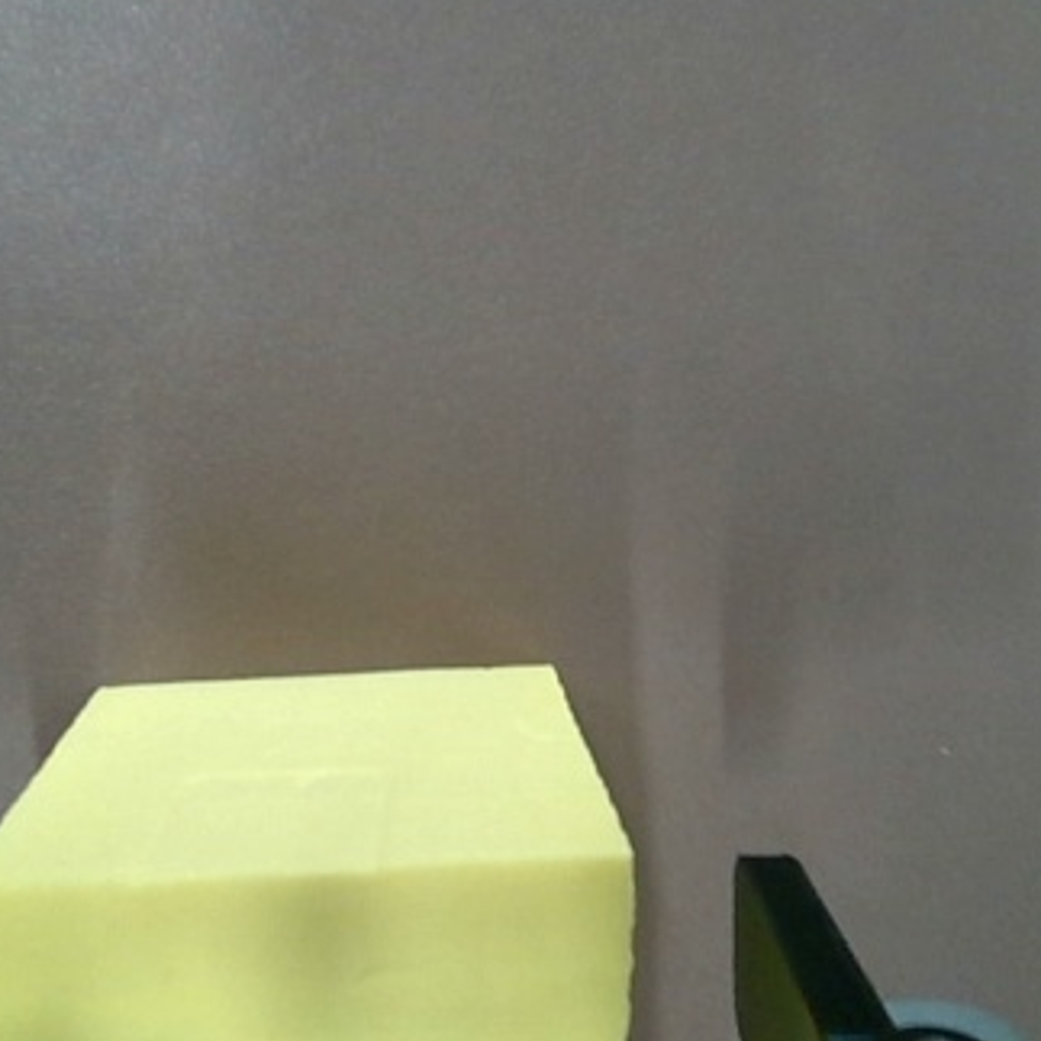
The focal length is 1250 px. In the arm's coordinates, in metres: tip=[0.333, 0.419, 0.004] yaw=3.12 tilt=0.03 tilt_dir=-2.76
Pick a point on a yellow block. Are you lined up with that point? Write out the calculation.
Yellow block: at (294, 929)
Where the gripper would land: (366, 881)
Gap right in the picture ≈ -0.004 m
Gap up in the picture ≈ 0.020 m, after correcting for the viewing angle (in raw pixels, the point is below the landing spot)
Picture right, in the arm's axes = (cos(yaw), sin(yaw)) = (cos(3.12), sin(3.12)) = (-1.000, 0.022)
Picture up, in the arm's axes = (-sin(yaw), cos(yaw)) = (-0.022, -1.000)
Move = gap right × picture right + gap up × picture up = -0.004 × (-1.000, 0.022) + 0.020 × (-0.022, -1.000) = (0.004, -0.020) m
New position = tip + move = (0.333, 0.419) + (0.004, -0.020) = (0.337, 0.399) m
Distance to move = √(0.004² + (-0.020)²) = 0.02040 m
Lined up (within 0.02 m)? 0.02040 ≥ 0.02, so no
